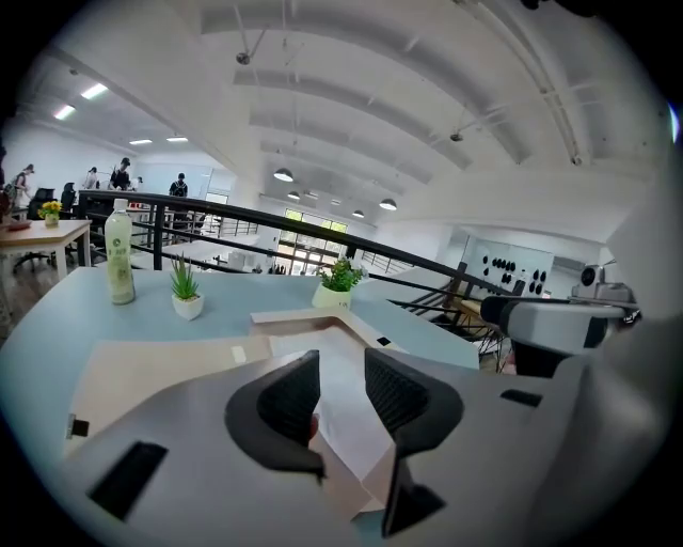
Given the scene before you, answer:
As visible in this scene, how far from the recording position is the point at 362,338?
1.021ft

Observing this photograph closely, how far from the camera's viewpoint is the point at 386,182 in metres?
5.10

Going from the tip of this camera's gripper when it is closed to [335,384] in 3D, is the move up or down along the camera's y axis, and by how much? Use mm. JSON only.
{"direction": "down", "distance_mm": 130}

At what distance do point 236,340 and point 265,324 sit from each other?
0.228ft

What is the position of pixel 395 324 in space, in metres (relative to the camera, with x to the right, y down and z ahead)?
(0.187, 0.176, 0.558)

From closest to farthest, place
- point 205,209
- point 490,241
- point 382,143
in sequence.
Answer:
point 205,209
point 382,143
point 490,241

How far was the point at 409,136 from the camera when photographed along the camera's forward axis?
295.9cm

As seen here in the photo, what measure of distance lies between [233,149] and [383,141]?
3.95 meters

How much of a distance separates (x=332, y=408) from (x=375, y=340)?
6.09 inches

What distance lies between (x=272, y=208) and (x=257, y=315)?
727.2cm

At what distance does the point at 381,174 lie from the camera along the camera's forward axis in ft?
15.71

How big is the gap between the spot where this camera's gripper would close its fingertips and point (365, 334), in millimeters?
226

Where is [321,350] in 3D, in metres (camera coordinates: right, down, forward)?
(-0.046, 0.159, 0.321)

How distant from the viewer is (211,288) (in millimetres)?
394

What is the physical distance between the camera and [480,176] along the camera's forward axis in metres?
2.98

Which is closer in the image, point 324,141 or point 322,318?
point 322,318

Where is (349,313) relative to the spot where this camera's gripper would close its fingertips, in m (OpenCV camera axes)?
(0.007, 0.041, 0.284)

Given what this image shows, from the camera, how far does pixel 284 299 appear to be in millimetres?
490

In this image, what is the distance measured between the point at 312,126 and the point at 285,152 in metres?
1.62

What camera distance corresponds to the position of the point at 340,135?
3515 millimetres

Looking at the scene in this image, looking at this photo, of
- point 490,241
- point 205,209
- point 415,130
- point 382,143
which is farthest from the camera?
point 490,241

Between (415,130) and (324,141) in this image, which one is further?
(324,141)

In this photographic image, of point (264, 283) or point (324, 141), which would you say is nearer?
point (264, 283)

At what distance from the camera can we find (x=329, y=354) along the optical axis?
0.32 m

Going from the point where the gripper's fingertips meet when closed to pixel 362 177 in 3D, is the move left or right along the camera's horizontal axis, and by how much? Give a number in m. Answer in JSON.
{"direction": "right", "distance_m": 0.650}

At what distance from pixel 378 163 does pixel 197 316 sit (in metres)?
5.53

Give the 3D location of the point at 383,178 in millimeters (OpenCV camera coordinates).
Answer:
(1366, -3303, 4968)
